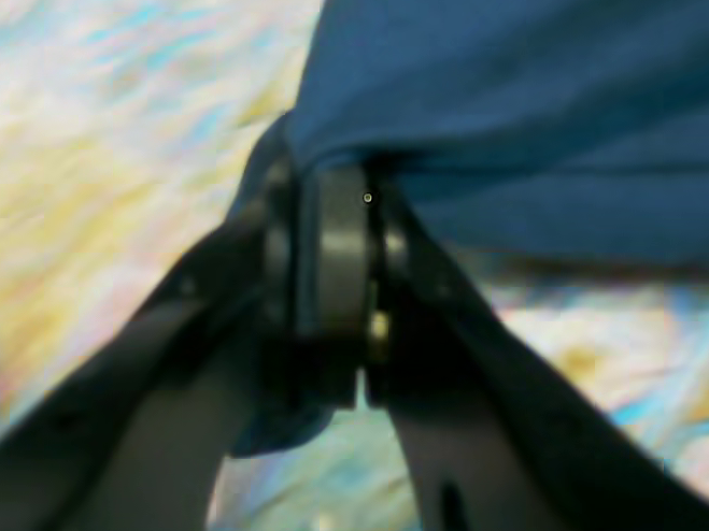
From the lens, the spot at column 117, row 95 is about 21.8 centimetres away.
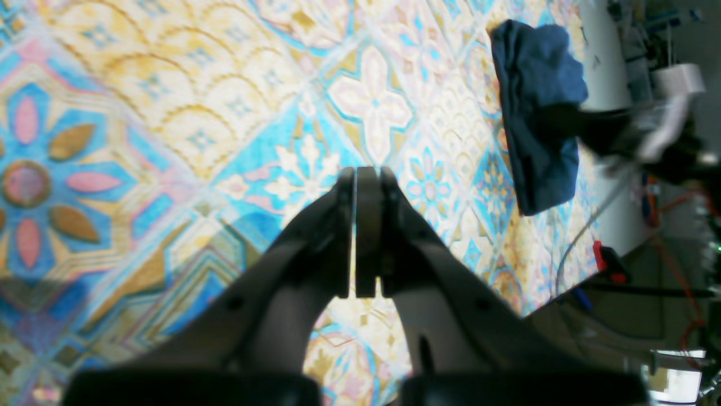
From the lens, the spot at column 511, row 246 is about 36.8 centimetres away.
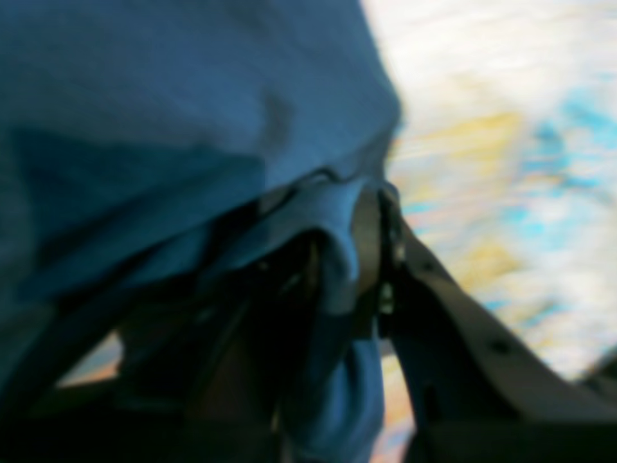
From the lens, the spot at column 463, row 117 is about 15.0 centimetres away.
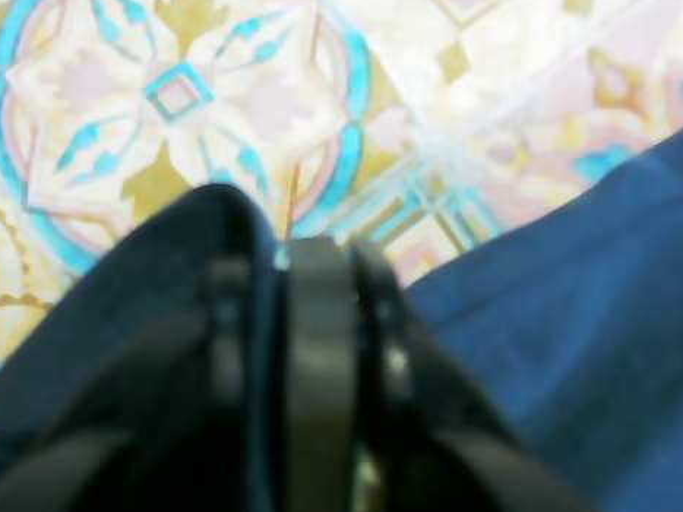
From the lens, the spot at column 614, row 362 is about 16.3 centimetres away.
